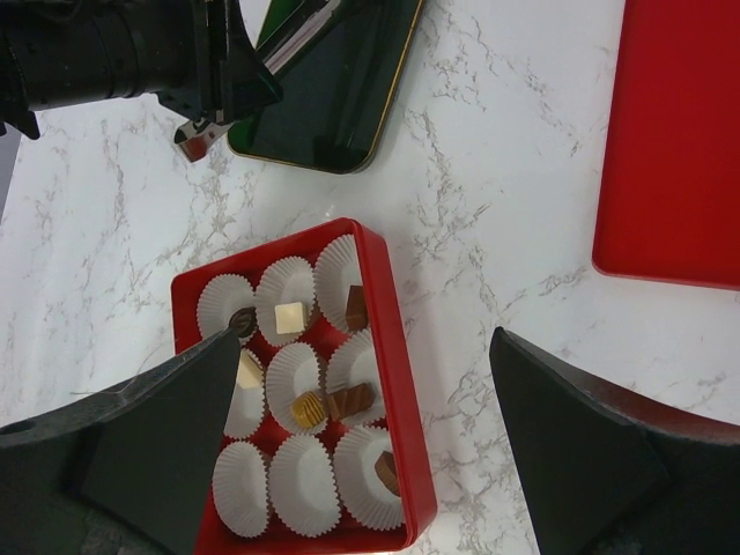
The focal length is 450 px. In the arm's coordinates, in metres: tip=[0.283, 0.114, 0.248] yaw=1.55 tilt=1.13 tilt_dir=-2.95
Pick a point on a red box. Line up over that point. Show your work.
Red box: pixel (350, 537)
Spot straight below the gripper: (487, 362)
Offset right in the image ~ -0.105 m
Offset up in the image ~ -0.131 m
Image right, in the arm's axes = (cos(yaw), sin(yaw)) = (cos(1.55), sin(1.55)) = (0.021, 1.000)
Image up, in the arm's axes = (-sin(yaw), cos(yaw)) = (-1.000, 0.021)
Move = offset right * image right + offset up * image up = -0.105 * (0.021, 1.000) + (-0.131) * (-1.000, 0.021) = (0.129, -0.108) m
Target = tip + move = (0.283, 0.114) + (0.129, -0.108) = (0.412, 0.006) m
Distance to move = sqrt(0.129**2 + (-0.108)**2) = 0.168 m
Lined up before moving (within 0.02 m)? 0.168 >= 0.02, so no
